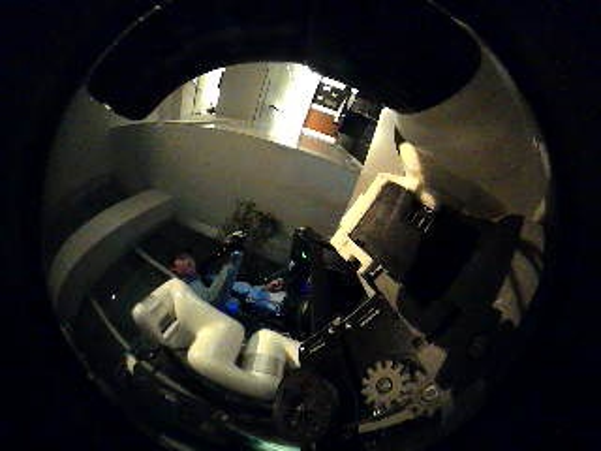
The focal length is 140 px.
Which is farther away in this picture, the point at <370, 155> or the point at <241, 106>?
The point at <241, 106> is further away.
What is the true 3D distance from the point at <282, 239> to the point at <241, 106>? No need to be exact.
Close to 14 ft.
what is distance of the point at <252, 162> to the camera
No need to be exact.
Looks like 6 ft.
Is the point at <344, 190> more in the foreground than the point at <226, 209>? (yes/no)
yes
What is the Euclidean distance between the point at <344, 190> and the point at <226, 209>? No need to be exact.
Somewhere around 6 ft.
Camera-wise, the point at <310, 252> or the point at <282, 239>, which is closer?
The nearer one is the point at <310, 252>.
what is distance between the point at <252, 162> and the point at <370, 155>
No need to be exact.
It comes to 5 ft.
